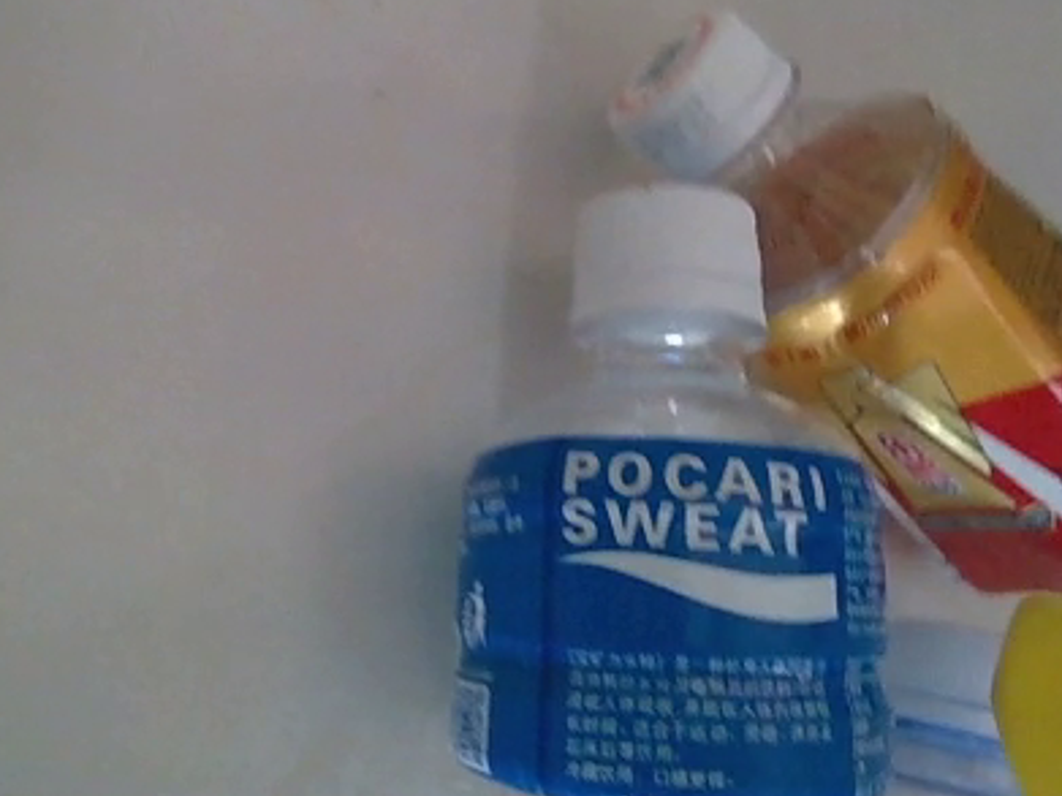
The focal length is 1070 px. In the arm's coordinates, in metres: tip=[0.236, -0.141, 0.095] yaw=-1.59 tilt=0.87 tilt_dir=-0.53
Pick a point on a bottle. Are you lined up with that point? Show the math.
Bottle: pixel (672, 588)
Where the gripper would land if lowered straight down: (193, 622)
Offset right in the picture ≈ 0.045 m
Offset up in the picture ≈ 0.005 m
Picture right, in the arm's axes = (cos(yaw), sin(yaw)) = (cos(-1.59), sin(-1.59)) = (-0.019, -1.000)
Picture up, in the arm's axes = (-sin(yaw), cos(yaw)) = (1.000, -0.019)
Move = offset right × picture right + offset up × picture up = 0.045 × (-0.019, -1.000) + 0.005 × (1.000, -0.019) = (0.004, -0.045) m
New position = tip + move = (0.236, -0.141) + (0.004, -0.045) = (0.240, -0.186) m
Length of the move = √(0.004² + (-0.045)²) = 0.045 m
Lined up (within 0.02 m)? 0.045 ≥ 0.02, so no
